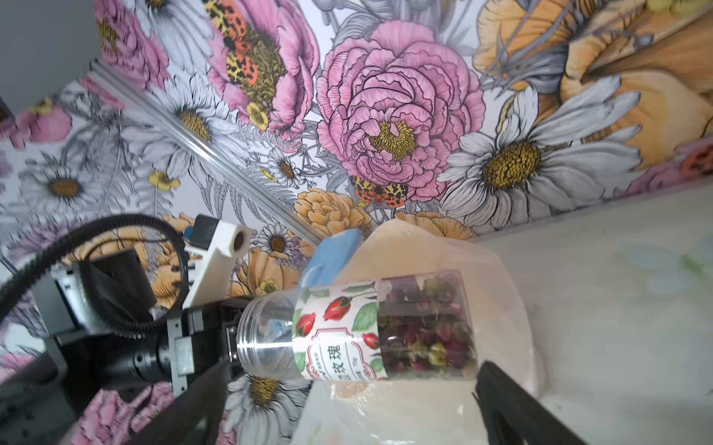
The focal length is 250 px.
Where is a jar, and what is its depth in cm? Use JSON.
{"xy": [390, 328], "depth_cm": 14.7}
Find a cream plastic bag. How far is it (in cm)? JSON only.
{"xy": [352, 402], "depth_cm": 24.6}
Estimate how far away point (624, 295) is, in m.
0.342
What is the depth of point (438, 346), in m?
0.139
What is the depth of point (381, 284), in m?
0.168
